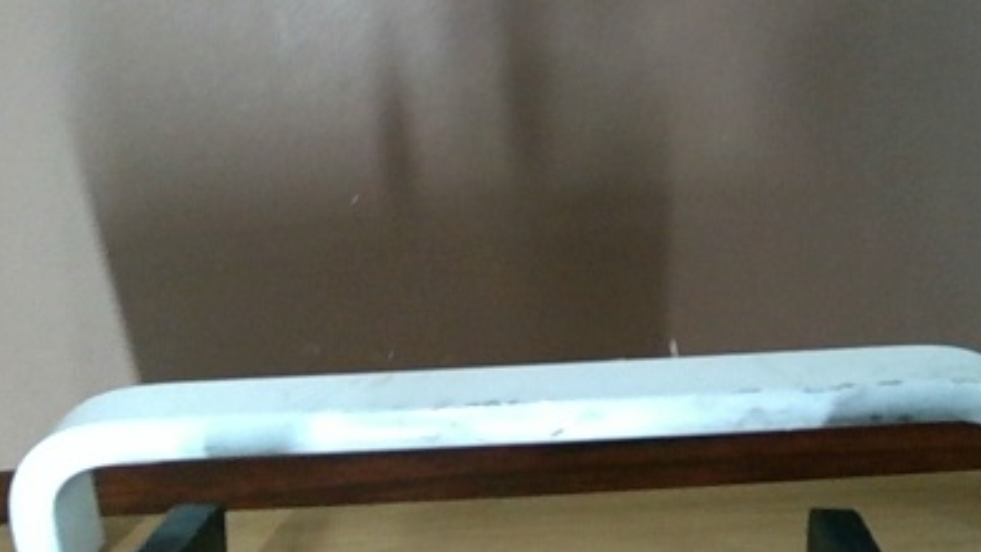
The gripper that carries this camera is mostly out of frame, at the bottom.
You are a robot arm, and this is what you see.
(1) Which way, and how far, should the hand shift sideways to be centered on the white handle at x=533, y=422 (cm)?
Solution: 0.3 centimeters right
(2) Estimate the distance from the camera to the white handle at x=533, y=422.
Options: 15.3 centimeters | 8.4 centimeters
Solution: 15.3 centimeters
